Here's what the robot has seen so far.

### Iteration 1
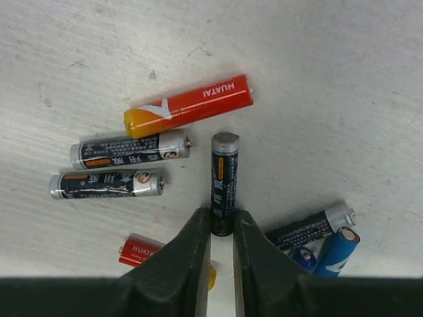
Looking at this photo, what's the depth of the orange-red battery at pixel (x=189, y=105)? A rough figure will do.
115 millimetres.

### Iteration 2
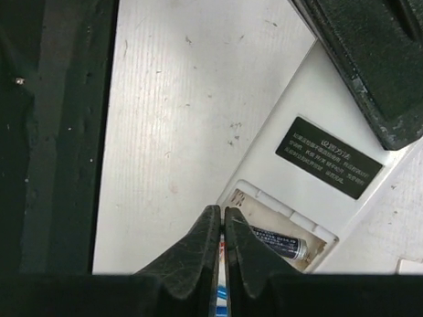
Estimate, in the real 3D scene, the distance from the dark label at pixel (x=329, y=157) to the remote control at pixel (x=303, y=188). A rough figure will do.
15 millimetres.
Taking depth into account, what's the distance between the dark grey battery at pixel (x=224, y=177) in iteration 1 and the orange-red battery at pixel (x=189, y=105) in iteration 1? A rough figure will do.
30 millimetres.
